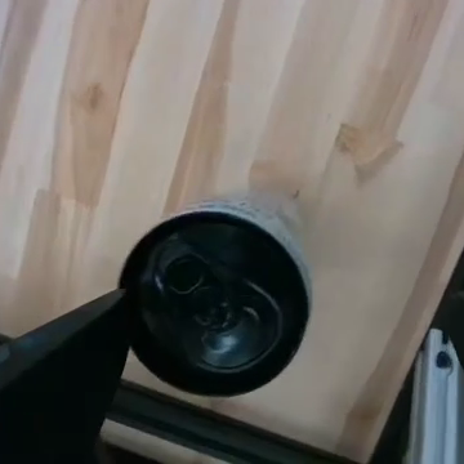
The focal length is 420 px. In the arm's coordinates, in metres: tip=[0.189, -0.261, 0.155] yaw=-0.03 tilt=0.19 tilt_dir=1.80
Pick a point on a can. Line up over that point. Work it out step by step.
Can: pixel (218, 303)
Spot straight below the gripper: (291, 299)
Error right in the image ≈ -0.020 m
Error up in the image ≈ -0.001 m
Image right, in the arm's axes = (cos(yaw), sin(yaw)) = (cos(-0.03), sin(-0.03)) = (1.000, -0.030)
Image up, in the arm's axes = (-sin(yaw), cos(yaw)) = (0.030, 1.000)
Move = error right · image right + error up · image up = -0.020 · (1.000, -0.030) + (-0.001) · (0.030, 1.000) = (-0.020, 0.000) m
Target = tip + move = (0.189, -0.261) + (-0.020, 0.000) = (0.169, -0.261) m
Length of the move = √((-0.020)² + 0.000²) = 0.02000 m
Lined up before the move (within 0.02 m)? 0.02000 ≥ 0.02, so no
